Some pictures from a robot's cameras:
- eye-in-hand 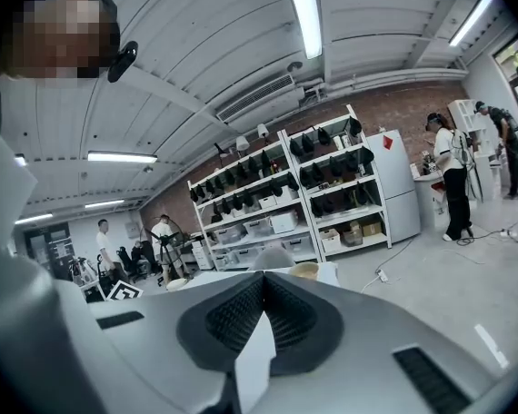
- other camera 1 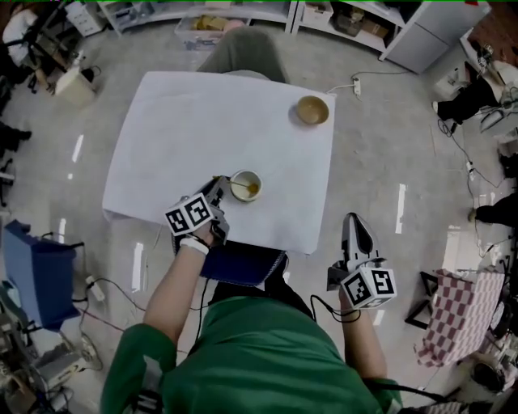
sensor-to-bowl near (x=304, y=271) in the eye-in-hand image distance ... 48 cm
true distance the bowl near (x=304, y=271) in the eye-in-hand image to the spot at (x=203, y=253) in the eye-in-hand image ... 315 cm
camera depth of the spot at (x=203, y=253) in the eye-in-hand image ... 311 cm
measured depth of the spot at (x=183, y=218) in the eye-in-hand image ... 401 cm
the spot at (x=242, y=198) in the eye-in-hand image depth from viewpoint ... 223 cm
